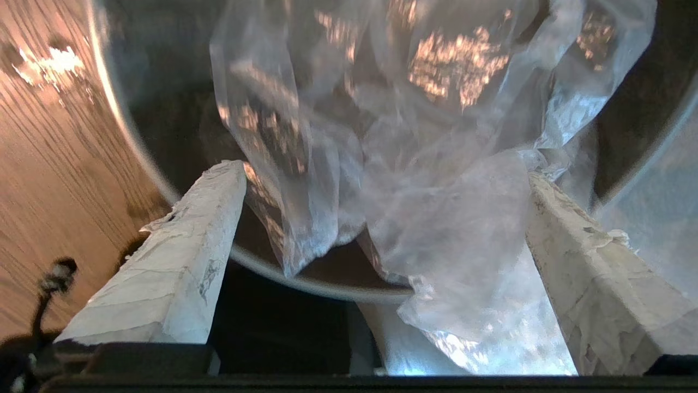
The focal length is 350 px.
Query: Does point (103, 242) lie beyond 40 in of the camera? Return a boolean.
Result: False
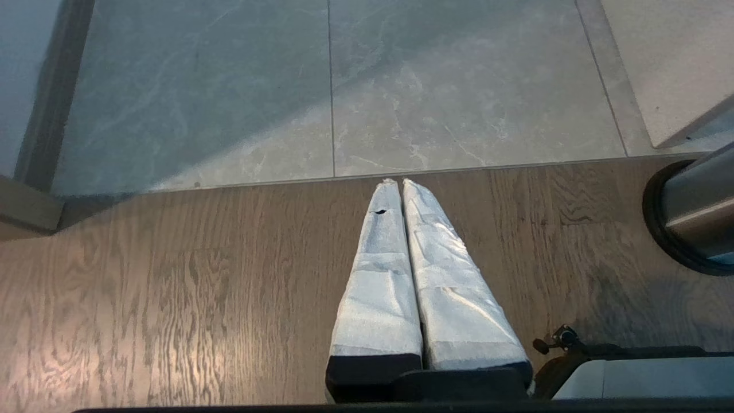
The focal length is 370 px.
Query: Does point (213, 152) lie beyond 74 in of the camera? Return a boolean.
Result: False
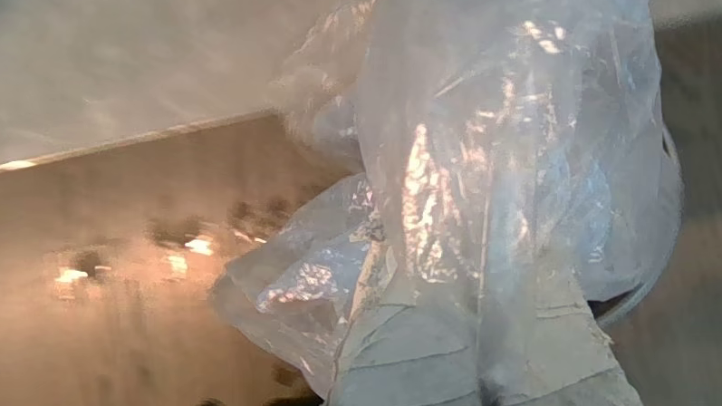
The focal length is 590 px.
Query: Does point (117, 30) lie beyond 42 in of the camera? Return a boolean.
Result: False
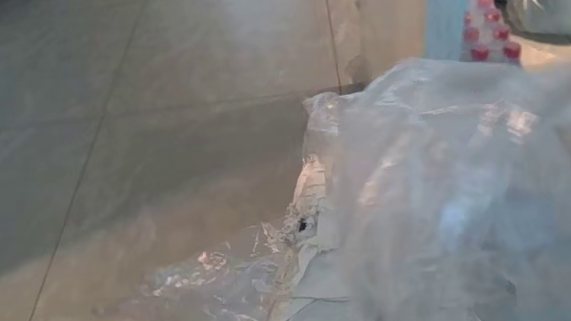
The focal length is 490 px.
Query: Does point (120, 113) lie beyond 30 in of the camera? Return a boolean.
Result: True
